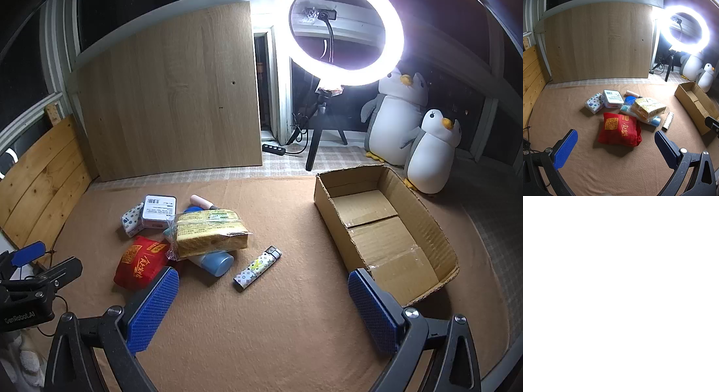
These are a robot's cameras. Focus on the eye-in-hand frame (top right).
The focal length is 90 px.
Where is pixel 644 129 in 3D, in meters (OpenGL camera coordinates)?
(0.078, -0.104, -0.293)

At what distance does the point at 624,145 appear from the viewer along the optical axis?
0.25 m

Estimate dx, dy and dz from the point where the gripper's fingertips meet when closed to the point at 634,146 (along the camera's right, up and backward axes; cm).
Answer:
(4.4, -9.1, -10.2)

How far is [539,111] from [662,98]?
58.3 centimetres

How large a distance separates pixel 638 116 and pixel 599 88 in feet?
0.77

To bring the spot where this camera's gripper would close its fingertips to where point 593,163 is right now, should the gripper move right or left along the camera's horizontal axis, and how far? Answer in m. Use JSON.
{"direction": "left", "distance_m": 0.070}

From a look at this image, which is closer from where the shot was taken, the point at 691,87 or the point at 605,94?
the point at 605,94

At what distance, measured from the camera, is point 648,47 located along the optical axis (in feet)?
1.31

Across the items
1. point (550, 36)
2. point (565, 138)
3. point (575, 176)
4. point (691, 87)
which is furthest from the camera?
point (691, 87)

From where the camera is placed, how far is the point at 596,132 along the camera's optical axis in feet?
0.92

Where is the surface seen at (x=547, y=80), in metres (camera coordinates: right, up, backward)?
(-0.472, 0.122, -0.453)

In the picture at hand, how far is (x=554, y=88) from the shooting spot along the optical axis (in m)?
0.43

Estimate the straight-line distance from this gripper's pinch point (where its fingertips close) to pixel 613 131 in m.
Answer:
0.12

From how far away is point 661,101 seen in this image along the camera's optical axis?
382 mm

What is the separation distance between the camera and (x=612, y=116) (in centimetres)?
27.5

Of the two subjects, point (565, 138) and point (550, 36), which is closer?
point (565, 138)

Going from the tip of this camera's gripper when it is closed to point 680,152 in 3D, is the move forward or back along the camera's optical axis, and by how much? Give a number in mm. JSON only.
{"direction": "back", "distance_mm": 68}

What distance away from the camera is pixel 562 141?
0.07 metres

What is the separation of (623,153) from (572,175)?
0.568ft

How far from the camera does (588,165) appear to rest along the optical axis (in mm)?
202

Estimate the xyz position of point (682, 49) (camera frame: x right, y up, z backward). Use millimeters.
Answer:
(344, 275, -379)

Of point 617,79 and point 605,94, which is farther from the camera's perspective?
point 617,79

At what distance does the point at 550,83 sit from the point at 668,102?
0.66m

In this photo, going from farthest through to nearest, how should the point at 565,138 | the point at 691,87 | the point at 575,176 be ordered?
1. the point at 691,87
2. the point at 575,176
3. the point at 565,138

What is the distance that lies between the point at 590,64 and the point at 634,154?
43.1 centimetres

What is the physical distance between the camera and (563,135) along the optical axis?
0.843ft

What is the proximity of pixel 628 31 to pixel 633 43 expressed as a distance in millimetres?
66
